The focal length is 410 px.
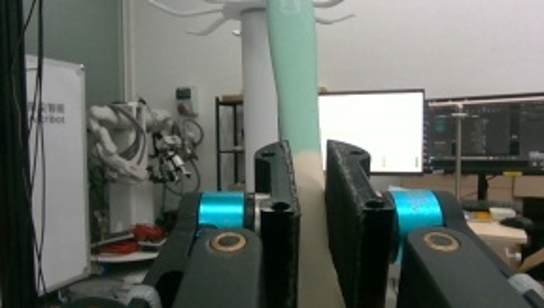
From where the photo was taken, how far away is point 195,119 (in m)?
3.391

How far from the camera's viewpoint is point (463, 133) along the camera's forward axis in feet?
5.523

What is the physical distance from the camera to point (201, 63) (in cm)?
334.2

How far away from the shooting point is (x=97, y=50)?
3211 mm

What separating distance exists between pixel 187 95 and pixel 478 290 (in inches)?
135.22

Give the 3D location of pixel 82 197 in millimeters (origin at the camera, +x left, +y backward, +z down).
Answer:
(1084, -2319, 249)

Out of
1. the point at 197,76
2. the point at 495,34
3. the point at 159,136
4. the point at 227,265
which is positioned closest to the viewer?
the point at 227,265

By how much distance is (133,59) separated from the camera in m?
3.544

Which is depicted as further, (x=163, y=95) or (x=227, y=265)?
(x=163, y=95)

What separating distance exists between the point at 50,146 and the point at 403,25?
2.223 m

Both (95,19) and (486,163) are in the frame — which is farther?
(95,19)

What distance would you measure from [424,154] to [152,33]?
8.549 ft

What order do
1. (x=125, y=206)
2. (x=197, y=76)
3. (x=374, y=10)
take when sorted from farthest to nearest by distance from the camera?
1. (x=197, y=76)
2. (x=125, y=206)
3. (x=374, y=10)

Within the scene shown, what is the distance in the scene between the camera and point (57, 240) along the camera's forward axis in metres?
2.148

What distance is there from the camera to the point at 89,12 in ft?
10.241

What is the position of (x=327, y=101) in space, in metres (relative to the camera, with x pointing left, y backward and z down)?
(-0.236, -1.758, -0.224)

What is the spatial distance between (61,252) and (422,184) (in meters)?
1.935

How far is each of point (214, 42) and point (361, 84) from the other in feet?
4.093

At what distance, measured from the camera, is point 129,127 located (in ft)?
9.399

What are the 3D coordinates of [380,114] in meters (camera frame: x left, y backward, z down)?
(-0.451, -1.721, -0.165)

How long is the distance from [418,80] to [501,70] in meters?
0.477

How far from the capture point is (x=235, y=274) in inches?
2.36

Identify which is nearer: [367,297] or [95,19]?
[367,297]
